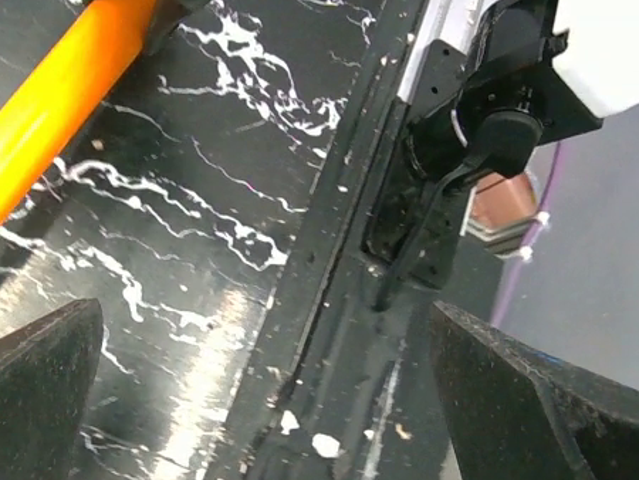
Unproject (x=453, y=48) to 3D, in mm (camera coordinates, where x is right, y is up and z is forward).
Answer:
(110, 158, 471)

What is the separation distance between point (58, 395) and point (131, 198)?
230mm

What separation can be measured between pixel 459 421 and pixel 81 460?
0.770ft

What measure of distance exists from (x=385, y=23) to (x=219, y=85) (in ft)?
0.529

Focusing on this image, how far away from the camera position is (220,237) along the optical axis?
0.349m

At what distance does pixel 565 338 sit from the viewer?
0.450m

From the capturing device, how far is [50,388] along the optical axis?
11.1cm

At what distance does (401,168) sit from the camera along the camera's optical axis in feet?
1.368

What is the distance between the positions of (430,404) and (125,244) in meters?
0.227

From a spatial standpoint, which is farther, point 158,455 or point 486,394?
point 158,455

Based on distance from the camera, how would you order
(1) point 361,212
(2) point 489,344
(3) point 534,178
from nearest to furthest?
(2) point 489,344 → (1) point 361,212 → (3) point 534,178

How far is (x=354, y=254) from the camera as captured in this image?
391 mm

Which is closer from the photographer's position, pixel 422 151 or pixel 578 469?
pixel 578 469

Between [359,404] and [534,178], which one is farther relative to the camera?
[534,178]

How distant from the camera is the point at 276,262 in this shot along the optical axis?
36.1 centimetres

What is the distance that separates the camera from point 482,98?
32.8 centimetres

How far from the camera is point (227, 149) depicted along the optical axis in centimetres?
36.6

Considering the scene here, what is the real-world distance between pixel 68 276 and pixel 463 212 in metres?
0.284

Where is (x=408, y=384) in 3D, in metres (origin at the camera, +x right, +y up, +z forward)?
(0.059, -0.097, 0.380)

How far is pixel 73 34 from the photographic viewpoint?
26.3cm

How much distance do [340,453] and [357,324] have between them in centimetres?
8.3

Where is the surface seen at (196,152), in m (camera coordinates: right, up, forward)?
(-0.080, 0.056, 0.356)

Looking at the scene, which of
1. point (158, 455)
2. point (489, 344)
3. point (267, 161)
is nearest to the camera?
point (489, 344)
